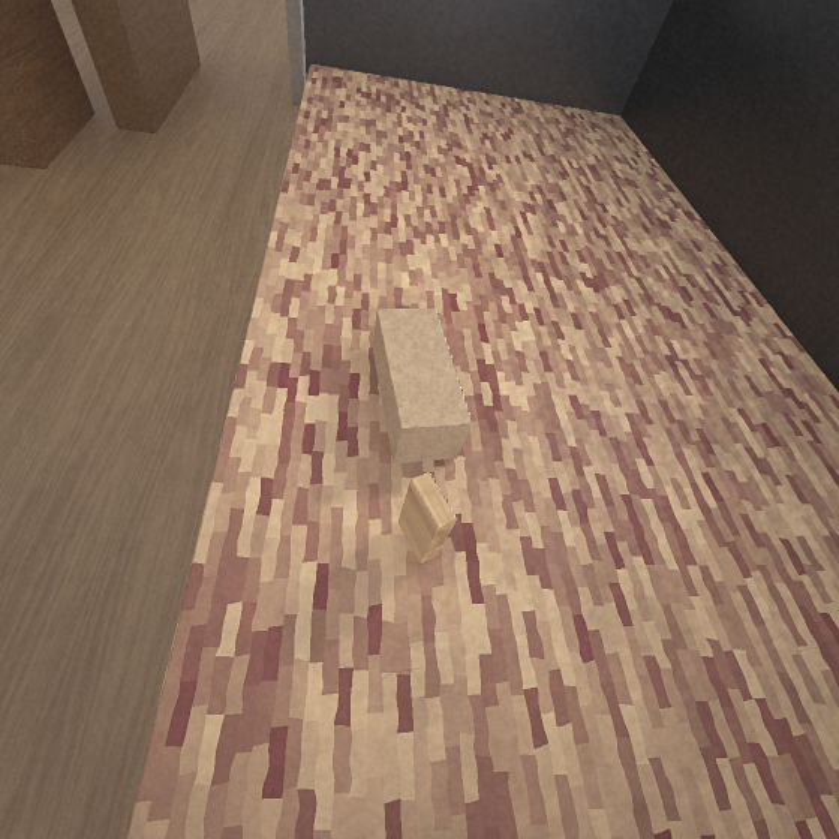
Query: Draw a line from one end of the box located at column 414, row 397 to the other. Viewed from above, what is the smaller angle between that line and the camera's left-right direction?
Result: 79°
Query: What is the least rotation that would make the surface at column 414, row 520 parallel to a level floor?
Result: 90°
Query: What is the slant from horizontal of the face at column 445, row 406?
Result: 0°
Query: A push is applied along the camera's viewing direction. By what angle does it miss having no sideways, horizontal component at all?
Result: 37°
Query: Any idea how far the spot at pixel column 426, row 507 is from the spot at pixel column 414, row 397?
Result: 11.3 cm
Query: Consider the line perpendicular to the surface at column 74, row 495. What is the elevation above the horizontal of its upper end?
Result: 90°
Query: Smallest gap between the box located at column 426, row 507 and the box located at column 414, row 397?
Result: 5.2 cm
